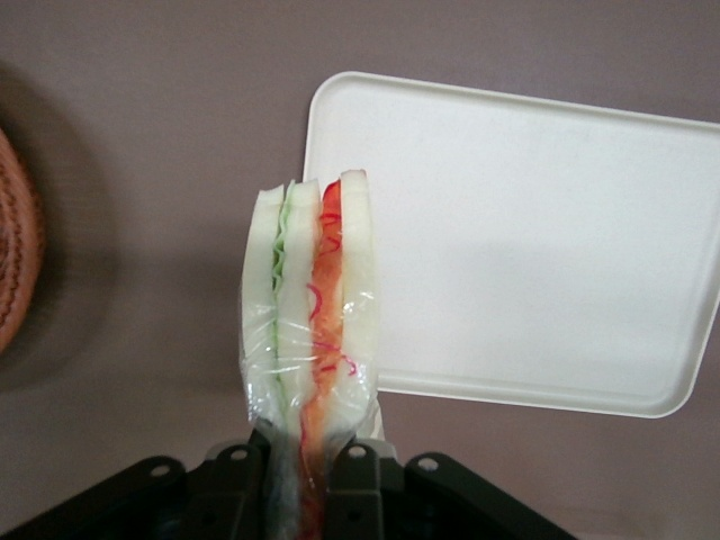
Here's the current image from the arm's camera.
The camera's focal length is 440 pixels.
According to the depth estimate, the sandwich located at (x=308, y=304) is 0.125 meters from the camera.
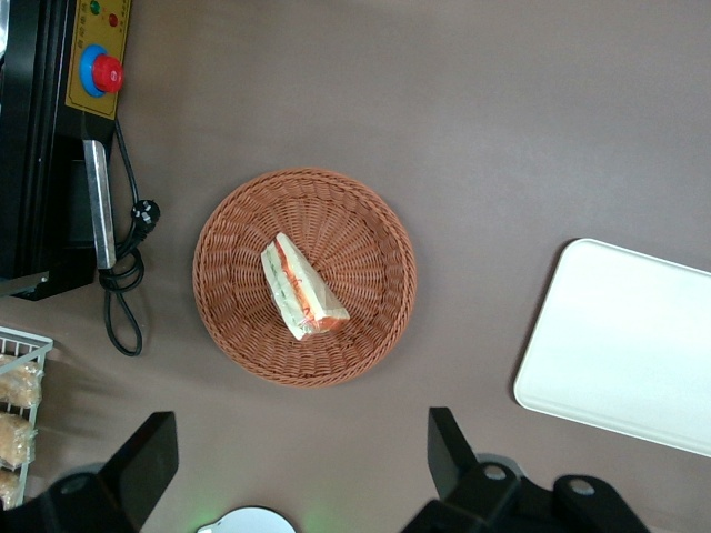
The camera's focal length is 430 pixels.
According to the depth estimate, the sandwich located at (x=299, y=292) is 0.519 meters from the camera.
